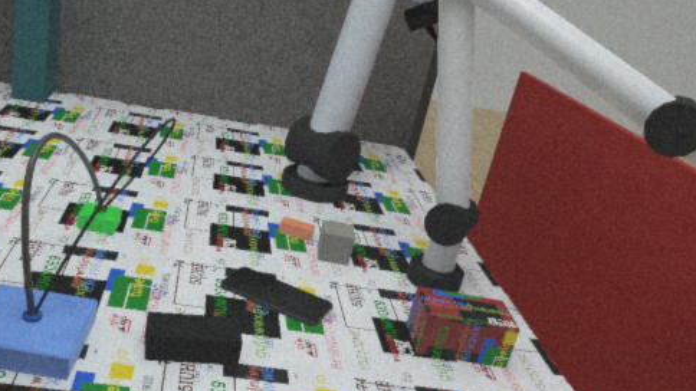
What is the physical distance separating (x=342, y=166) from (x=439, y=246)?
345 millimetres

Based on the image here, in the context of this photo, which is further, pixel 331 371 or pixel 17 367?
pixel 331 371

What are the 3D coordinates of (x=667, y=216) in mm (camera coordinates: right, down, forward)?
(547, 36, 1291)

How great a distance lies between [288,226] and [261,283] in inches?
8.45

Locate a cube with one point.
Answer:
[335,243]

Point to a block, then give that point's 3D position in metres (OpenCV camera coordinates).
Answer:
(296, 229), at (-0.091, 0.060, 1.249)

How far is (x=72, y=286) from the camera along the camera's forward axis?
3.065 ft

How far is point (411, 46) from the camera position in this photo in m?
1.84

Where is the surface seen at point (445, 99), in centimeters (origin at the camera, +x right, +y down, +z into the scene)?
(14.6, -14.6, 110.1)

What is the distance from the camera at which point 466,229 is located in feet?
3.69

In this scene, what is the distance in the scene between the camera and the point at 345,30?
138.2 centimetres

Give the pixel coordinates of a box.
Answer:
[462,327]

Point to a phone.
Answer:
(276, 295)

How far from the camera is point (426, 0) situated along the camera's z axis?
149.3cm

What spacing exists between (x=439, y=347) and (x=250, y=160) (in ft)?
2.43

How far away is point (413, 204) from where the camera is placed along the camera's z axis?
1546mm

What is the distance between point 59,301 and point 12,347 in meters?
0.11

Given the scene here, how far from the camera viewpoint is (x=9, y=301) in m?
0.81

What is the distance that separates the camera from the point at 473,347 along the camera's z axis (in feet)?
3.27
